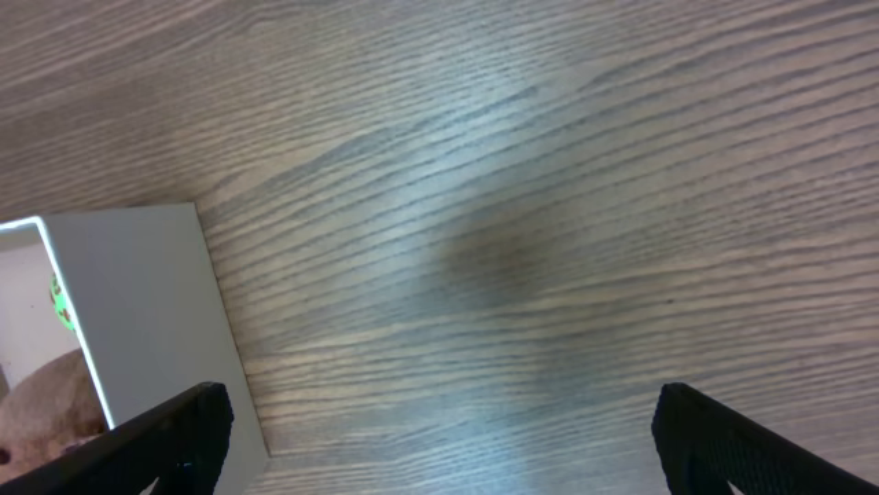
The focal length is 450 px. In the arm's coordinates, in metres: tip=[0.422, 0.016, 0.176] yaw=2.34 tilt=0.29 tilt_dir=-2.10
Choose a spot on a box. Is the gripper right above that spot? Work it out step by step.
Box: at (127, 256)
Spot straight below the gripper: (461, 258)
Gap right in the image: about -0.168 m
Gap up in the image: about 0.009 m
Image right, in the arm's axes = (cos(yaw), sin(yaw)) = (cos(2.34), sin(2.34)) = (-0.696, 0.718)
Image up, in the arm's axes = (-sin(yaw), cos(yaw)) = (-0.718, -0.696)
Move = gap right * image right + gap up * image up = -0.168 * (-0.696, 0.718) + 0.009 * (-0.718, -0.696) = (0.110, -0.127) m
Goal = tip + move = (0.422, 0.016) + (0.110, -0.127) = (0.532, -0.111) m
Length of the move = sqrt(0.110^2 + (-0.127)^2) = 0.168 m
Lined up (within 0.02 m)? 0.168 >= 0.02, so no
